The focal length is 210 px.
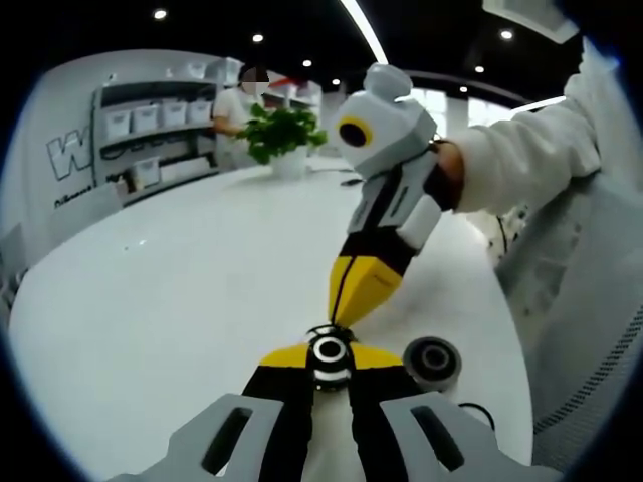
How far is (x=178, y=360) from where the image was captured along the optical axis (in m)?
0.118

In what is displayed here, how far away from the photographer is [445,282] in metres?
0.210

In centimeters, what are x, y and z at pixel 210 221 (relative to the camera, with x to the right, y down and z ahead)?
(-23.3, -5.1, 38.4)

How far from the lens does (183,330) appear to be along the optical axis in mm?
145

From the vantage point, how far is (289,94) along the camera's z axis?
2.884 meters

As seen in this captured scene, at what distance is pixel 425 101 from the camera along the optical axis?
3812 mm

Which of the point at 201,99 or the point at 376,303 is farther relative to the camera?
the point at 201,99

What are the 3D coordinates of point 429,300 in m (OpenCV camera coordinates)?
(0.100, 0.052, 0.186)

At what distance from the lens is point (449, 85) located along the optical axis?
130.85 inches

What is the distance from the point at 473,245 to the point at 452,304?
17.1cm

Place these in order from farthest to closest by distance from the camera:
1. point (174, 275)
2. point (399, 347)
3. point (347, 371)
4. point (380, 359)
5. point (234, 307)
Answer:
1. point (174, 275)
2. point (234, 307)
3. point (399, 347)
4. point (347, 371)
5. point (380, 359)

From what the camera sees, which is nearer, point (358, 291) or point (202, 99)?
point (358, 291)

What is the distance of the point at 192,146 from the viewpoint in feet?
7.010

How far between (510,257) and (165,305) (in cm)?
42.2

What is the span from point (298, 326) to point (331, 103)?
5341 mm

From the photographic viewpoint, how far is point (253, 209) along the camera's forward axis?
441mm

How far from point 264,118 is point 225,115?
83.4 cm
